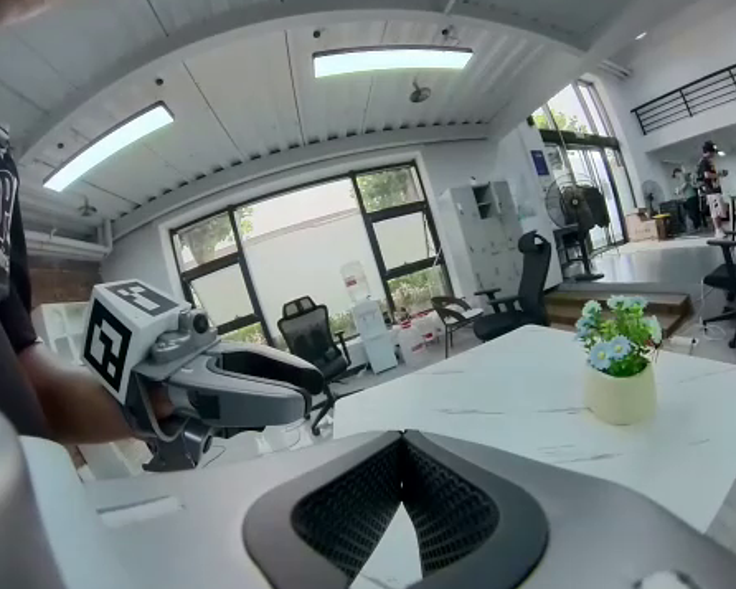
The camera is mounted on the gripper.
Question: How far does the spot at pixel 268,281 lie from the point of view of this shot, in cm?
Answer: 324.0cm

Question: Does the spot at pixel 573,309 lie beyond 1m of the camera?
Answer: yes

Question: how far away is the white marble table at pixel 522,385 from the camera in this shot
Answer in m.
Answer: 0.448m

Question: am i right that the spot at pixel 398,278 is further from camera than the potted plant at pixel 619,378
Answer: yes

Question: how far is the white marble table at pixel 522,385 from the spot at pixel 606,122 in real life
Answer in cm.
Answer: 788.4cm

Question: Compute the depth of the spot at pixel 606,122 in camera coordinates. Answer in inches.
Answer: 149.9in

